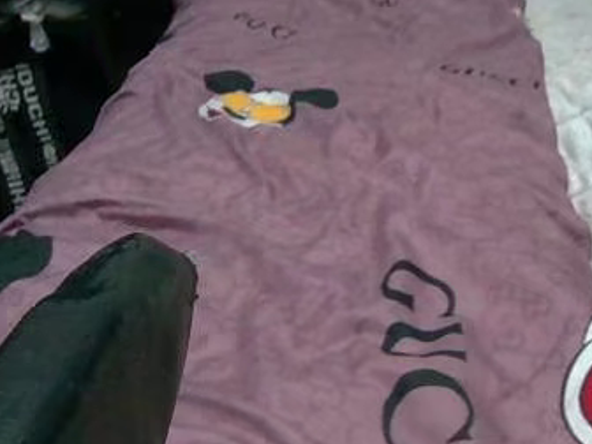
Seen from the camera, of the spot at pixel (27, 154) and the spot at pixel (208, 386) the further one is the spot at pixel (27, 154).
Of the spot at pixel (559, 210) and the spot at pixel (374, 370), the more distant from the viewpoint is the spot at pixel (559, 210).
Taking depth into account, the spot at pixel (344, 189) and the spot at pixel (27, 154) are 0.815 meters apart.
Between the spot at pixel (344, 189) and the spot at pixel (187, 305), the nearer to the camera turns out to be the spot at pixel (187, 305).
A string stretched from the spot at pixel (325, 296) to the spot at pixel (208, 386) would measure 0.078 meters.
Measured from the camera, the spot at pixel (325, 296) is 0.387 meters away.
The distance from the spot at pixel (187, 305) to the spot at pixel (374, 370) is 0.247 meters.
